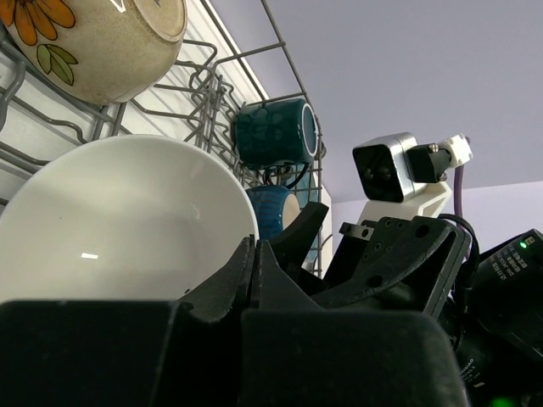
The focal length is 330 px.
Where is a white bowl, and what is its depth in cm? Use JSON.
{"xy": [131, 216], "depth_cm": 19.7}
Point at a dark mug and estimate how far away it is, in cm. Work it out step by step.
Pixel: (276, 133)
Edges: (234, 134), (317, 134)
Apparent size = 317 - 234 = 83 px
Real size ~ 11.1 cm
Distance = focal length * real size / apparent size = 330 * 11.1 / 83 = 44.1 cm
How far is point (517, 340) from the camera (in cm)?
19.1
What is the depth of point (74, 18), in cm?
17.4
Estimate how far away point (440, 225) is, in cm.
14.6
